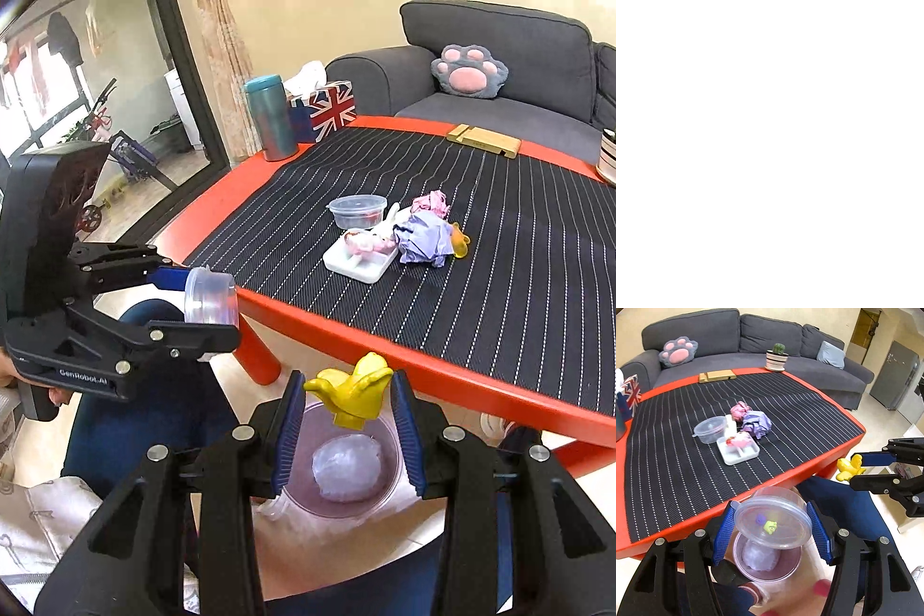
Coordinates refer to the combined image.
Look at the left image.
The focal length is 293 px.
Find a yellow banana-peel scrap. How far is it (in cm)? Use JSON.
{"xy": [350, 390], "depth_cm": 11.8}
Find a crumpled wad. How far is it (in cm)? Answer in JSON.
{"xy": [346, 469], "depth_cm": 54.2}
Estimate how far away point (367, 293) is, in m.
0.25
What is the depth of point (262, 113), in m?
0.39
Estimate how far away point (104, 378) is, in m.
0.09
